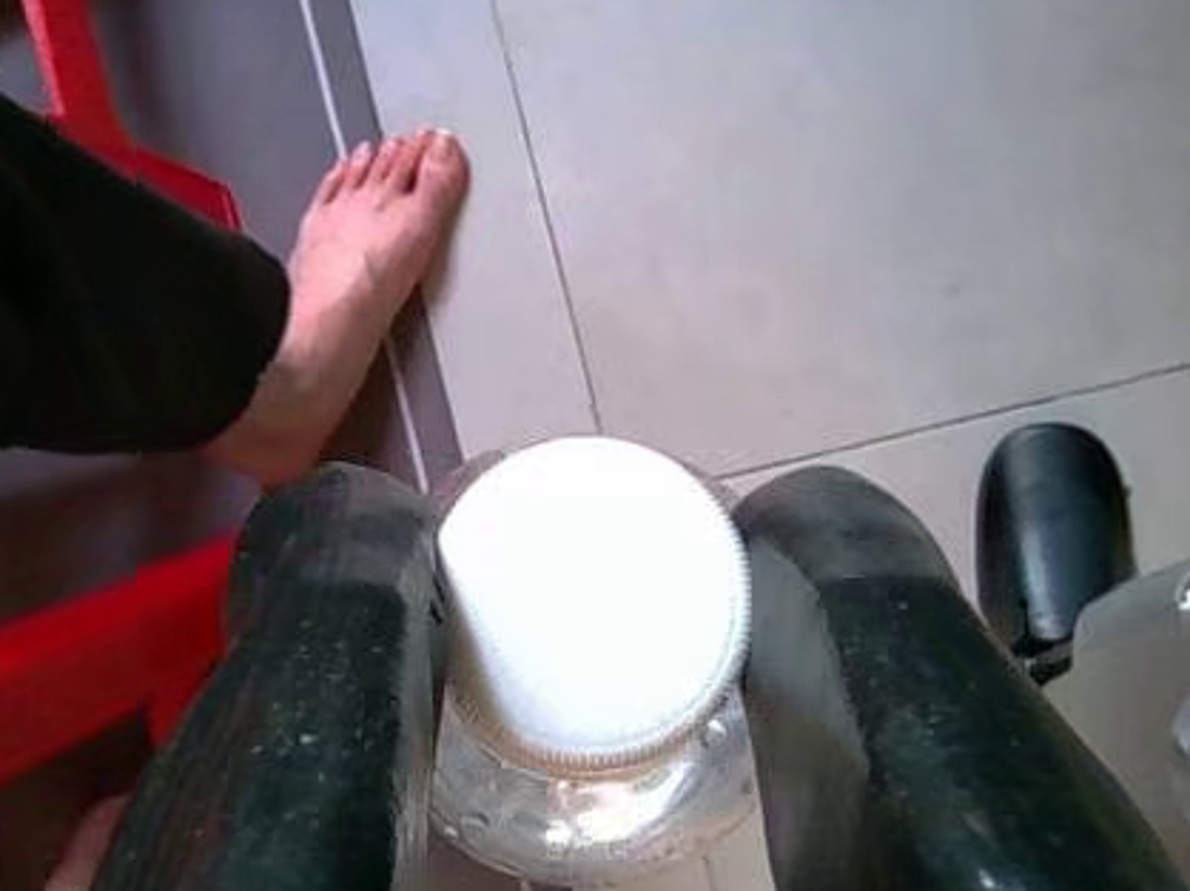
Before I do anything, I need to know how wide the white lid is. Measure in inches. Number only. 0.9
